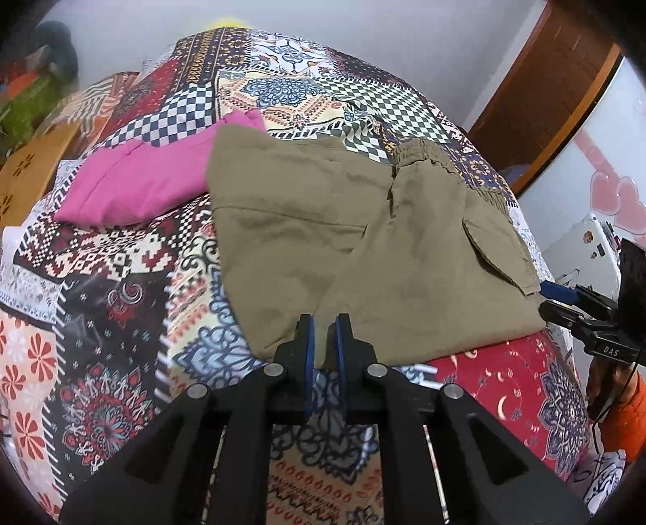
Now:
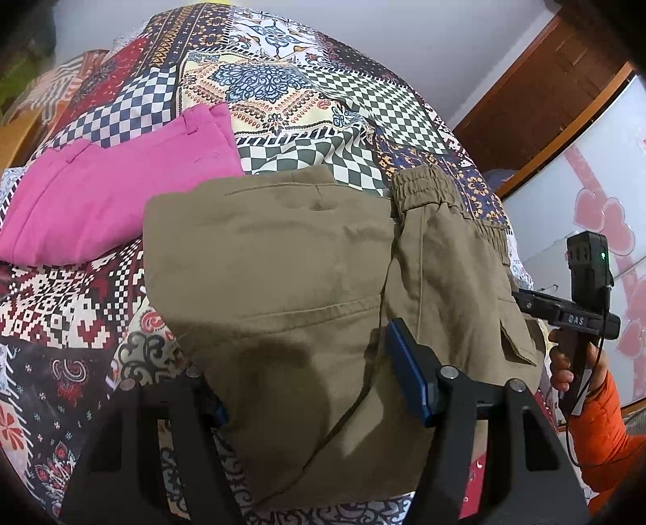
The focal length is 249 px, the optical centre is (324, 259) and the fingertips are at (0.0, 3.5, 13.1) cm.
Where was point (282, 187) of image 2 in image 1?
[304, 145]
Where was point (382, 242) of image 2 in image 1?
[379, 188]
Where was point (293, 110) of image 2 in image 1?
[312, 111]
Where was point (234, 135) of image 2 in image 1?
[267, 132]
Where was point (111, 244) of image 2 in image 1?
[172, 205]
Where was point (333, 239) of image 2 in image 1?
[336, 175]
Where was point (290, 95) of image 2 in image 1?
[308, 100]
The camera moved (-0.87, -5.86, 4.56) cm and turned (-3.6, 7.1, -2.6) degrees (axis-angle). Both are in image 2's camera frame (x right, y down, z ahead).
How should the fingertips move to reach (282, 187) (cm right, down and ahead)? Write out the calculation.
Match in image 1: (304, 145)
Lens distortion: too large to triangulate
Depth by eye ≈ 13.7 cm
Right of the camera ≈ -2.4 cm
Down from the camera ≈ -4.1 cm
Offset = (right, down, depth) − fingertips = (-2.4, -4.1, 13.7) − (0.0, 3.5, 13.1) = (-2.4, -7.6, 0.6) cm
Between the fingers? no
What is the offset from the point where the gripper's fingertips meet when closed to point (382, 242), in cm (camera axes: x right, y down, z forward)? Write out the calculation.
Match in image 1: (379, 188)
Lens distortion: small
Corrected for the turn = (379, 188) rotated by (3.6, -7.1, 2.6) degrees = (352, 174)
Shift in y = 174 − 242 = -68 px
Pixels from centre = 174 − 259 = -85 px
Depth = (focal length × move down − pixels from centre × move ahead) ÷ shift = (249 × (-5.86) − (-85) × 4.56) ÷ (-68) = (-1459.14 − (-387.6)) ÷ (-68) = -1071.54 ÷ (-68) = 15.8 cm
Right of the camera = (x − centre x) × depth ÷ focal length = (382 − 324) × 15.8 ÷ 249 = 3.7 cm
Down from the camera = (y − centre y) × depth ÷ focal length = (242 − 259) × 15.8 ÷ 249 = -1.1 cm
Offset = (right, down, depth) − fingertips = (3.7, -1.1, 15.8) − (0.0, 3.5, 13.1) = (3.7, -4.6, 2.7) cm
Between the fingers? no
